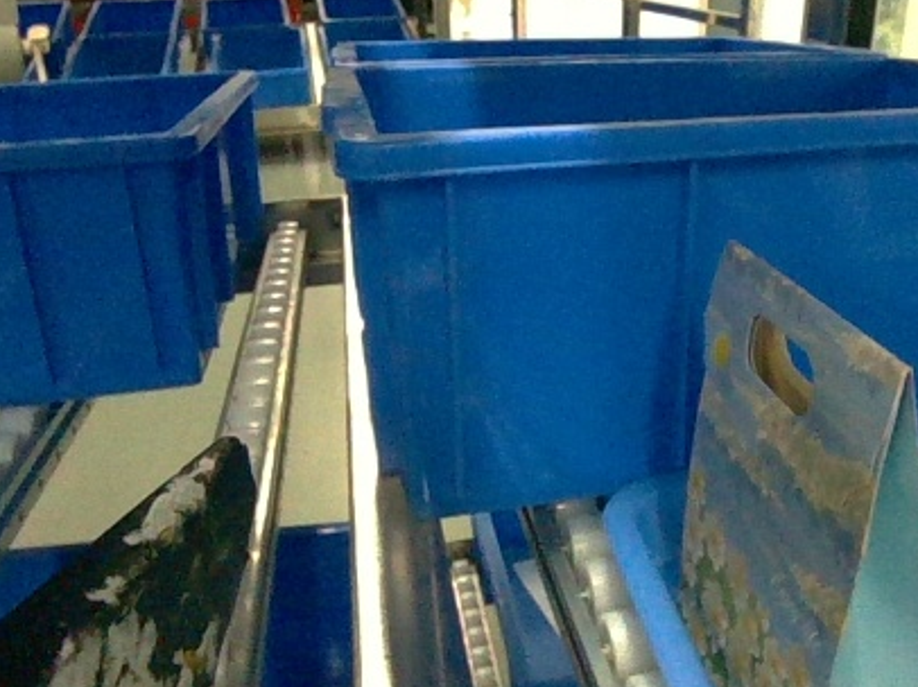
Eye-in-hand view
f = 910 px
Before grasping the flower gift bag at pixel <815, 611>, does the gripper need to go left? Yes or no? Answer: No
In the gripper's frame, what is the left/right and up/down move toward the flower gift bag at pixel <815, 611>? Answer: Right: 6.4 cm, down: 13.8 cm
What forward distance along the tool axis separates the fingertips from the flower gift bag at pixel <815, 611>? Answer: ~8.8 cm
